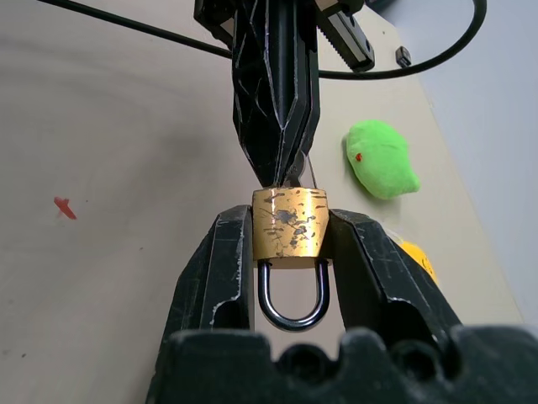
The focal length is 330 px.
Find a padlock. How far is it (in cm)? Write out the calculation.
Pixel: (290, 220)
Endpoints: (290, 187), (291, 331)
Apparent size = sqrt((291 - 290)^2 + (331 - 187)^2) = 144 px
Real size ≈ 3.9 cm
Depth = focal length * real size / apparent size = 330 * 3.9 / 144 = 8.9 cm
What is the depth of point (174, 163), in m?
0.238
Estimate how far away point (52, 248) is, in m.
0.173
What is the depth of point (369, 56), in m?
0.159
